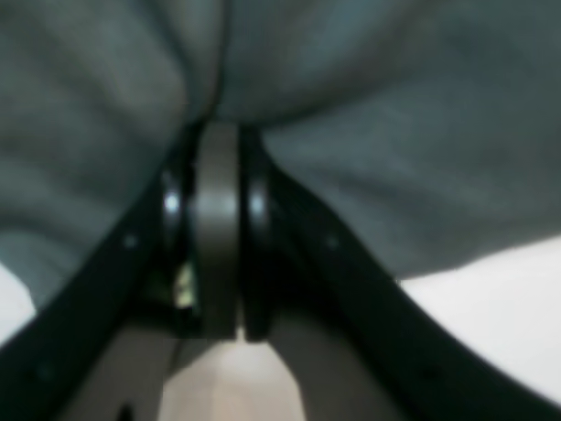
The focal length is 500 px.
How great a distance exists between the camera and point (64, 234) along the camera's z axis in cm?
11.5

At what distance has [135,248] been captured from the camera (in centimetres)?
7.9

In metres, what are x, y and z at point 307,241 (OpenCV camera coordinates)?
(0.004, 0.005, 0.082)

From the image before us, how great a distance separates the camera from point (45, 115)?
105 mm

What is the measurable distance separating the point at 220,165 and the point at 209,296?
25 mm

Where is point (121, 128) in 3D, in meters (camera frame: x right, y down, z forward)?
(-0.036, -0.018, 0.110)

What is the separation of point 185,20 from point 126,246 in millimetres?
52

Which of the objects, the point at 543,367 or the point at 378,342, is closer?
the point at 378,342

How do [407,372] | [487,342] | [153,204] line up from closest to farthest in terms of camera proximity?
[407,372] < [153,204] < [487,342]

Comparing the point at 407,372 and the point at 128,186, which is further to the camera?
the point at 128,186

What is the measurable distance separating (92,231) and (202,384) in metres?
0.06

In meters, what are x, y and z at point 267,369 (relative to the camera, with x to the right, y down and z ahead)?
(-0.004, 0.045, 0.145)

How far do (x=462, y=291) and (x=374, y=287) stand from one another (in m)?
0.09

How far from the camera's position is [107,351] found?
0.06m

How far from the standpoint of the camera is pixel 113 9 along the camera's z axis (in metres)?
0.10

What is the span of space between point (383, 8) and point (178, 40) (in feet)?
0.15

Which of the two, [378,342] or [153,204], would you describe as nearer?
[378,342]

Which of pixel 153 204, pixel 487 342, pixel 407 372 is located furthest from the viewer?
pixel 487 342

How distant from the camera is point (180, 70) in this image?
108 millimetres

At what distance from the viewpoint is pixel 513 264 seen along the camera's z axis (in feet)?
0.51

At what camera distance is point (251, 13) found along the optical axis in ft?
0.35

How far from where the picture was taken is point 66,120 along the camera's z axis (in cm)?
10.6

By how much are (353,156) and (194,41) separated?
4.6 centimetres
